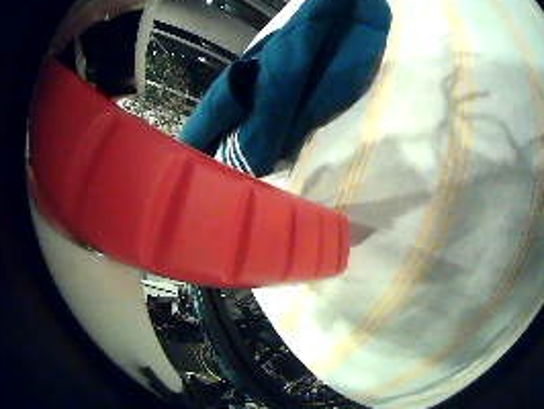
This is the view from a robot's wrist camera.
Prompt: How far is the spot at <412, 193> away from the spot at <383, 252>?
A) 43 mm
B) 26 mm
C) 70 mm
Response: A

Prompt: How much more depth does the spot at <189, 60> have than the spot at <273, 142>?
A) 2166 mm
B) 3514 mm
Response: A

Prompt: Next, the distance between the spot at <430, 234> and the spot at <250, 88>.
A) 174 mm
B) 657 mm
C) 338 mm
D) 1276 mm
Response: A

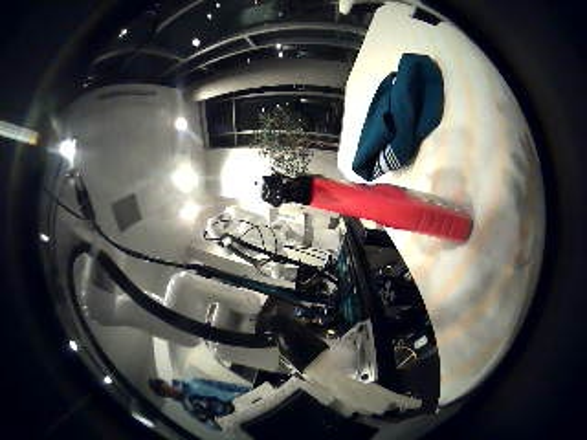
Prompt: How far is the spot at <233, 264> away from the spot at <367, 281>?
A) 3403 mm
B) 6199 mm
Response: A

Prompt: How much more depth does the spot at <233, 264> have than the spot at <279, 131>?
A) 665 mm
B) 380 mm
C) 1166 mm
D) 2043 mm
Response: A

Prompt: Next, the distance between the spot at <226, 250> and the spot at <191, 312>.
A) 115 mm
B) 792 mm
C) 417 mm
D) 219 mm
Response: C

